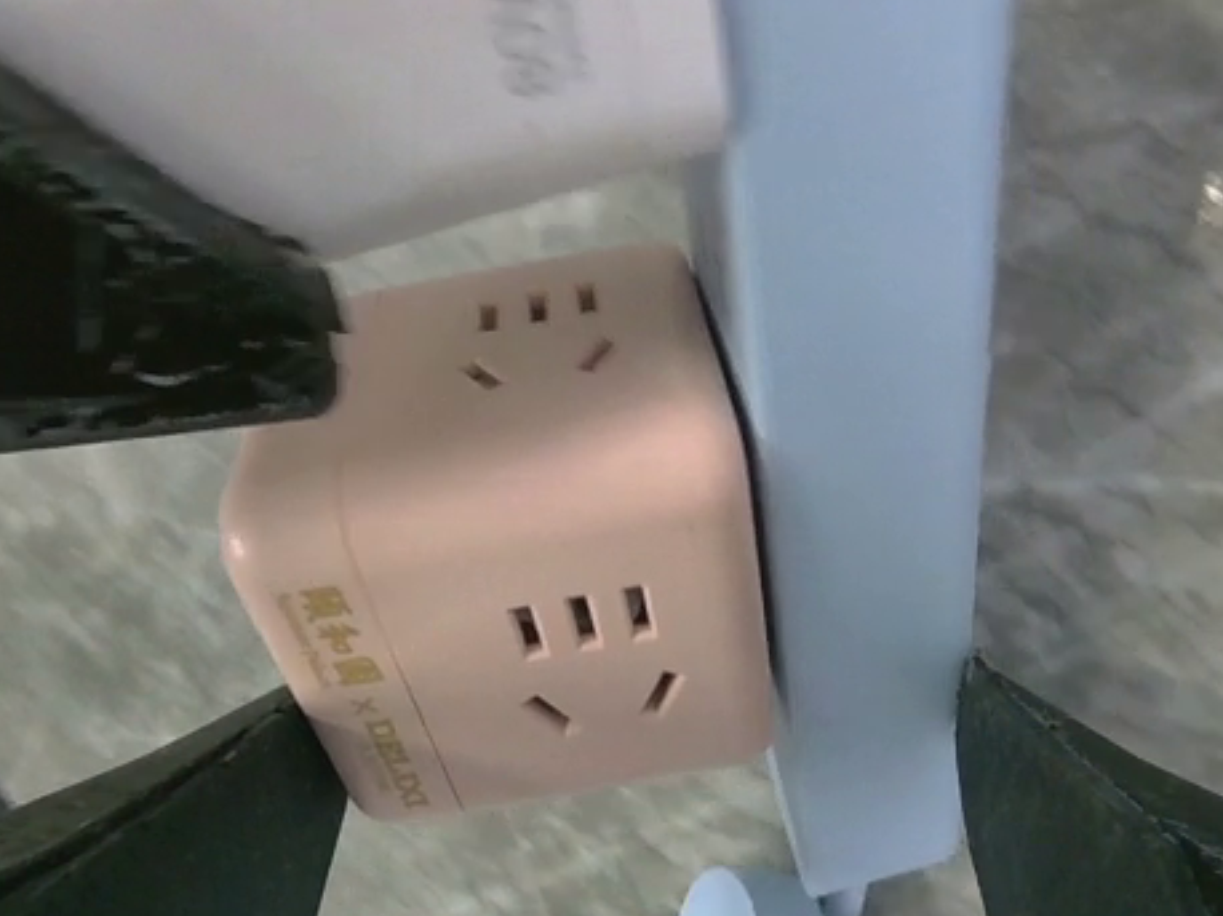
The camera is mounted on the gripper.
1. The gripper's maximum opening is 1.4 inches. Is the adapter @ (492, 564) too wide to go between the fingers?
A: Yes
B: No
A
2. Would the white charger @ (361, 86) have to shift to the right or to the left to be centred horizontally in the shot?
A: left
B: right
B
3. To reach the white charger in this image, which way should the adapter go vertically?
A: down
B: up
B
